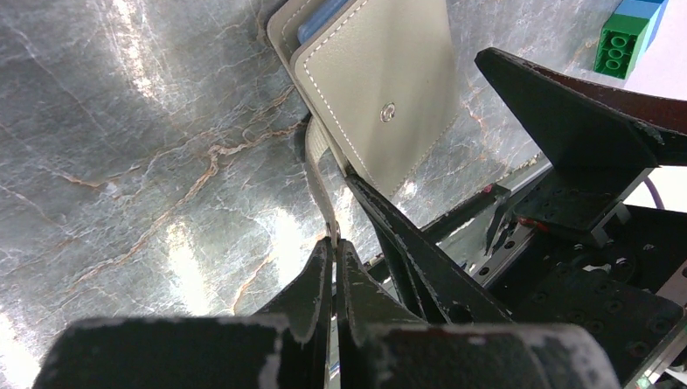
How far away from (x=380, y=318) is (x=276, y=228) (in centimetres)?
10.6

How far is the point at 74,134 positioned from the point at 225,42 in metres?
0.05

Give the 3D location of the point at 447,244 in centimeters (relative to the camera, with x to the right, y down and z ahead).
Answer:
(9.4, 4.5, 34.5)

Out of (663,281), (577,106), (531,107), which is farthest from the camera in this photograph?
(531,107)

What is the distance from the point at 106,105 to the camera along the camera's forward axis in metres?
0.10

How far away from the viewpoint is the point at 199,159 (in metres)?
0.13

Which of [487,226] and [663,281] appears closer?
[663,281]

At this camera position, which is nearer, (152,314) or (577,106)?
(152,314)

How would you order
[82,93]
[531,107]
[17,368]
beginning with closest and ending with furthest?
[82,93] < [17,368] < [531,107]

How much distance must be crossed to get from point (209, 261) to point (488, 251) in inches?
14.20

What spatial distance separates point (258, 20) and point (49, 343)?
12.6cm

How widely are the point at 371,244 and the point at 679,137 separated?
0.520 ft

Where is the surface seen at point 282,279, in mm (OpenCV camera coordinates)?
(-32, 44, 196)

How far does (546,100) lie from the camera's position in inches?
7.05

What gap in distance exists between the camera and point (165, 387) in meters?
0.03

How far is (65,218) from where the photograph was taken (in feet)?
0.35

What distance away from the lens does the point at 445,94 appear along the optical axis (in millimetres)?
193

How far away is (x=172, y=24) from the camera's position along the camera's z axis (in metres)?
0.10

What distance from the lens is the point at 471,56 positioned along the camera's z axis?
0.22 meters

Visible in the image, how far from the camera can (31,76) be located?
3.46 inches

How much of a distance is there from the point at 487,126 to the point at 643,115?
0.14m

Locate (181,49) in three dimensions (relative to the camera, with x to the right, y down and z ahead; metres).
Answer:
(-0.047, -0.042, 0.109)
